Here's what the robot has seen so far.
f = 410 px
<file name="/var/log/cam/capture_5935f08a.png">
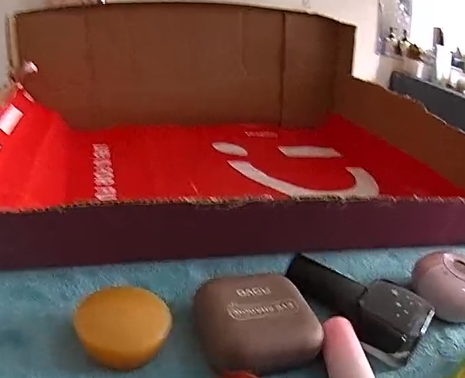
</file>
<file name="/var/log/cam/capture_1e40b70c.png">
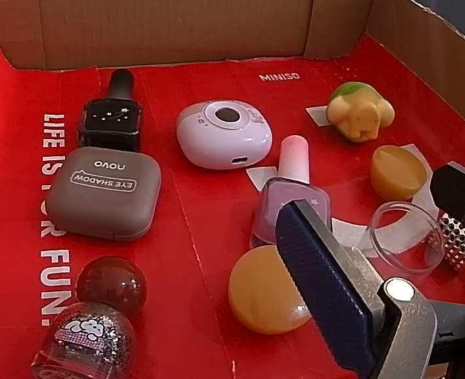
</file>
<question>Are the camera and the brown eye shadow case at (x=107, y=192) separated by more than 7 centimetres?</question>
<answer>Yes.</answer>
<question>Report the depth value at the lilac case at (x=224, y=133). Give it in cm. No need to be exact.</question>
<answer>21 centimetres.</answer>
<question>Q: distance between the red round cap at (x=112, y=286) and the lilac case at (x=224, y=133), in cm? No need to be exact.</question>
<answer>10 centimetres.</answer>
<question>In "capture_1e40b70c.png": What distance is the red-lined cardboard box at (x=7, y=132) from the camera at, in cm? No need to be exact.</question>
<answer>21 centimetres.</answer>
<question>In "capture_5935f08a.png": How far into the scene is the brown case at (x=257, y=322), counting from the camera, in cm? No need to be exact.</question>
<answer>15 centimetres.</answer>
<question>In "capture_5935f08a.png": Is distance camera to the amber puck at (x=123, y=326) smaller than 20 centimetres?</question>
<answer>Yes.</answer>
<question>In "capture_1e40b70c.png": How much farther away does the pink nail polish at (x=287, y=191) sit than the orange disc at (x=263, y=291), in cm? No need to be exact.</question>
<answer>4 centimetres.</answer>
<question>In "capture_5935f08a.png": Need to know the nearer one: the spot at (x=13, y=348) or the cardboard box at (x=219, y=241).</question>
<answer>The spot at (x=13, y=348).</answer>
